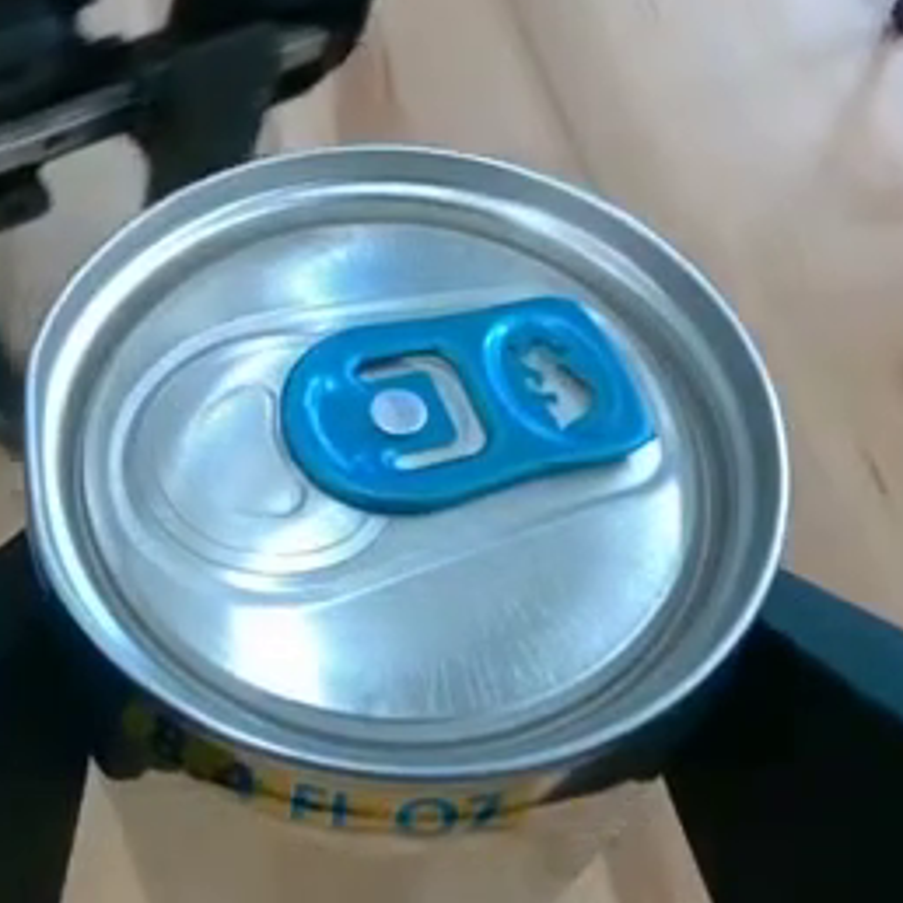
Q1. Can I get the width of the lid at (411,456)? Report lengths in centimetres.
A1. Around 5.7 cm, I'd say.

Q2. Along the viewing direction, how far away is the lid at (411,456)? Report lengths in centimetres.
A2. 8.5 cm from the camera.

